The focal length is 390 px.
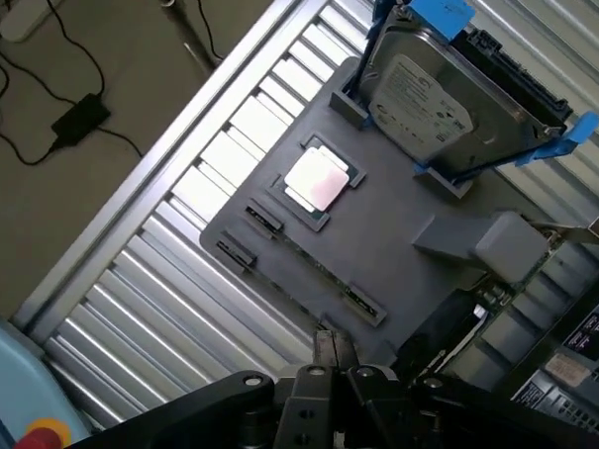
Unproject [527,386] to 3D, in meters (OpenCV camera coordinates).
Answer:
(0.189, 0.134, 0.317)

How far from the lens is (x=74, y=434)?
0.998 feet

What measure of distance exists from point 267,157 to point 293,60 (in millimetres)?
89

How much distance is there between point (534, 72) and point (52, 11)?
1395mm

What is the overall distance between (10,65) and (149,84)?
0.447 meters

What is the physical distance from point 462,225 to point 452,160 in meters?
0.053

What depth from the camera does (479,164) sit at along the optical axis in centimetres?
25.2

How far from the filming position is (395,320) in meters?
0.330

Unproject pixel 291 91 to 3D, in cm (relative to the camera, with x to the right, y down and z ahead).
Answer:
(-0.7, -11.6, 34.0)

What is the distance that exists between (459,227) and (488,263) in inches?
2.46

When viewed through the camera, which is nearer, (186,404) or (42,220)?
(186,404)

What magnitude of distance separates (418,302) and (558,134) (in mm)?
185

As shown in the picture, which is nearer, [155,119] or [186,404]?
[186,404]

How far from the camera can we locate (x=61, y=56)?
119.8cm

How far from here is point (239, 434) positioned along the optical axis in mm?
97

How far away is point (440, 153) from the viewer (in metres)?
0.280

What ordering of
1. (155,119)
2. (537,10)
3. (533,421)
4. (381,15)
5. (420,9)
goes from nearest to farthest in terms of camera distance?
(533,421)
(420,9)
(381,15)
(537,10)
(155,119)

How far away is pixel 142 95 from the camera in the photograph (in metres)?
1.186

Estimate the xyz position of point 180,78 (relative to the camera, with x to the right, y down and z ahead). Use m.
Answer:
(-0.358, -0.440, 1.179)

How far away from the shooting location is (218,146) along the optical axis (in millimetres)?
342

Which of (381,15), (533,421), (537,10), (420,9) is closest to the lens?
(533,421)

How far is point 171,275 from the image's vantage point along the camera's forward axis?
344mm
